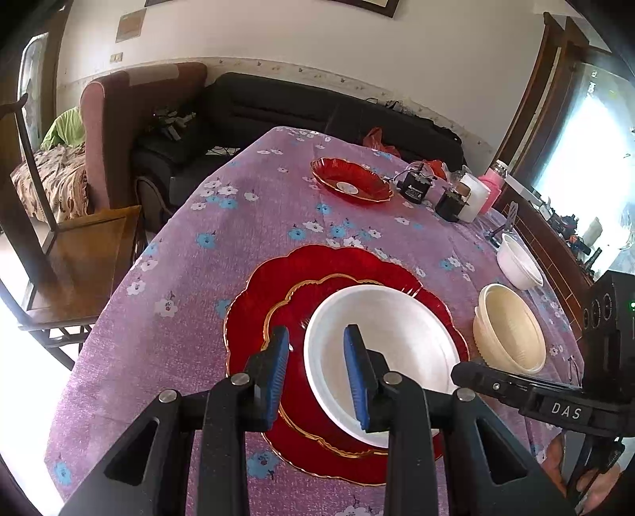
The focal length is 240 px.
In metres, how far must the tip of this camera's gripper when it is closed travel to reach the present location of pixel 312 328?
0.025

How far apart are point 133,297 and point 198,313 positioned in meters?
0.068

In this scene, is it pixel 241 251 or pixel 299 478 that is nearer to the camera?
pixel 299 478

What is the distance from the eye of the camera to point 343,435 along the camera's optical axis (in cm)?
13.4

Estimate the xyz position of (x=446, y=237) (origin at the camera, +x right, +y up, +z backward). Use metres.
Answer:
(0.254, 0.061, -0.426)

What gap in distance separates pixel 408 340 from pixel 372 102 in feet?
5.750

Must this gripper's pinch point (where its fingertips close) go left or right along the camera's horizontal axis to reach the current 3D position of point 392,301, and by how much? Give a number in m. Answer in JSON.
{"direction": "right", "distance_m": 0.056}

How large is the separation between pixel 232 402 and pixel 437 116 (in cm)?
200.0

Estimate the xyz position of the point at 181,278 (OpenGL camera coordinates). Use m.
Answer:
(-0.126, -0.010, -0.203)

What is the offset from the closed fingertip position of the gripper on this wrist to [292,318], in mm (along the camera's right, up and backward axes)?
(-19, -6, -61)

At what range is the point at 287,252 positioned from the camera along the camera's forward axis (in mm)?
277

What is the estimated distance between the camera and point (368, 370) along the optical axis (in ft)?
0.273

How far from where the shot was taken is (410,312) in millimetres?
172

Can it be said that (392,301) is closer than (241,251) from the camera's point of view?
Yes

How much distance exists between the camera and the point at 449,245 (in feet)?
1.334

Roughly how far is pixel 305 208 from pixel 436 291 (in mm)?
222

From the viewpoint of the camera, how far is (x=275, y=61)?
3.942 feet

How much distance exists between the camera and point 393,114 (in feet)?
4.264

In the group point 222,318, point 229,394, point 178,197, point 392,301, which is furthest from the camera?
point 178,197

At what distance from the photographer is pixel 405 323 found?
0.558 feet

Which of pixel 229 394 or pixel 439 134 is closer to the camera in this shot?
pixel 229 394

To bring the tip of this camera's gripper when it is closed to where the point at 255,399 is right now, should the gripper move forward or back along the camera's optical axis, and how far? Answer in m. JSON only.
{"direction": "back", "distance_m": 0.060}

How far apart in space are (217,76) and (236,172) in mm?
1601

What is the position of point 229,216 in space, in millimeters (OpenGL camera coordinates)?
(-107, 64, -281)

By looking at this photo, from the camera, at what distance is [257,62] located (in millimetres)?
1194

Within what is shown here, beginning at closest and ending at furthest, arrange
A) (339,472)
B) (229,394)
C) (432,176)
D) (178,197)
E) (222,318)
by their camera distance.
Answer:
(229,394), (339,472), (222,318), (432,176), (178,197)

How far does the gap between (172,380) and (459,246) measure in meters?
0.500
